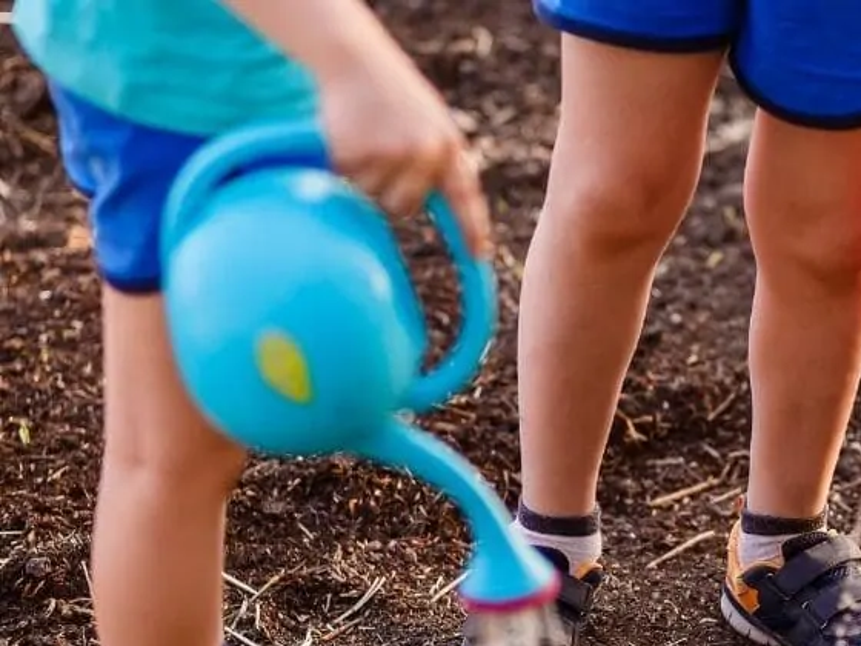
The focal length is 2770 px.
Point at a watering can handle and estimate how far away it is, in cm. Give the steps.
Location: (317, 153)
Opposite edges: (203, 146), (489, 340)
Apparent span = sqrt((489 - 203)^2 + (340 - 146)^2) = 346 px
Real span ≈ 17.0 cm
Distance from the camera = focal length * real span / apparent span = 2770 * 17.0 / 346 = 136.1 cm
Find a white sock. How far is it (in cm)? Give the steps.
Location: (563, 534)
Opposite edges: (515, 519), (600, 546)
Apparent span = sqrt((600 - 515)^2 + (546 - 519)^2) = 89 px
Real span ≈ 6.0 cm
Distance from the camera = focal length * real span / apparent span = 2770 * 6.0 / 89 = 186.7 cm
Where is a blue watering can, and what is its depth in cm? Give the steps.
Location: (328, 331)
Opposite edges: (194, 156), (540, 603)
Apparent span = sqrt((540 - 194)^2 + (603 - 156)^2) = 565 px
Real span ≈ 27.4 cm
Distance from the camera = focal length * real span / apparent span = 2770 * 27.4 / 565 = 134.3 cm
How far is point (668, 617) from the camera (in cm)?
200.1
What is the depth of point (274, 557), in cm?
208.2
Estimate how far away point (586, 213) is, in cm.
173.1
